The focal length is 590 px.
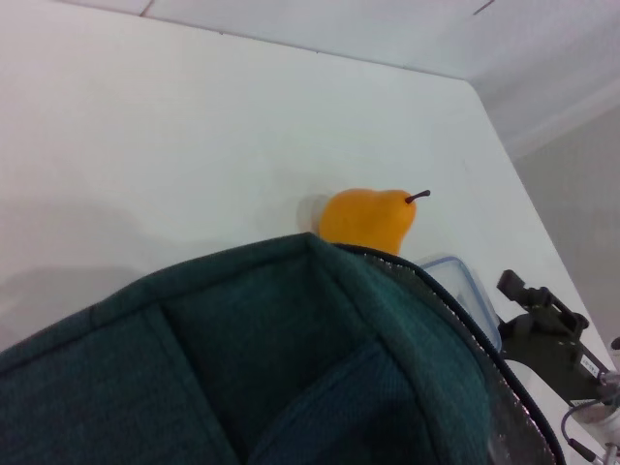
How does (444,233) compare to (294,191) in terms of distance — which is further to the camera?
(444,233)

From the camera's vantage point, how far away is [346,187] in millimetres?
547

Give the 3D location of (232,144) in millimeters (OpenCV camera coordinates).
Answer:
(-55, -71, 459)

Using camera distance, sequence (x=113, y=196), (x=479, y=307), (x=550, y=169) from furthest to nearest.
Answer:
1. (x=550, y=169)
2. (x=479, y=307)
3. (x=113, y=196)

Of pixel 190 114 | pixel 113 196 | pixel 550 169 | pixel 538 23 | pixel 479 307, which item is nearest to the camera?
pixel 113 196

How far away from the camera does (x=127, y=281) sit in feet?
1.14

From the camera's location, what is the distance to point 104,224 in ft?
1.15

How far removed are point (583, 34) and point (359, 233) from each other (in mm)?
617

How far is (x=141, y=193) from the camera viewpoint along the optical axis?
0.38m

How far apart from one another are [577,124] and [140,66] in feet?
4.09

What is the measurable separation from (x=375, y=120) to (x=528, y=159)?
100.7 centimetres

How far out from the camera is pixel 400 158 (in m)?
0.64

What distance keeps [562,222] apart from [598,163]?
0.16 m

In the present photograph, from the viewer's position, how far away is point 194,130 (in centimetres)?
43.6

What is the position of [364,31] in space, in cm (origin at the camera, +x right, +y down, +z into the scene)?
(6.2, -20.8, 60.6)

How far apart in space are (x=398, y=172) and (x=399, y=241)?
0.19 m

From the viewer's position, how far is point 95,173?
0.36 metres

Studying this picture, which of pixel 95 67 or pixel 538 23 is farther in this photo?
pixel 538 23

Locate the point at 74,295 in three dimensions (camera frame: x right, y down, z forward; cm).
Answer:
(-12.4, 3.3, 32.0)

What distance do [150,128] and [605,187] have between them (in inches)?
51.22

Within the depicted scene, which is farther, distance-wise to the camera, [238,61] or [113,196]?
[238,61]

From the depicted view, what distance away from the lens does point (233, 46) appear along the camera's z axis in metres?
0.51

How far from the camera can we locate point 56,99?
0.36m
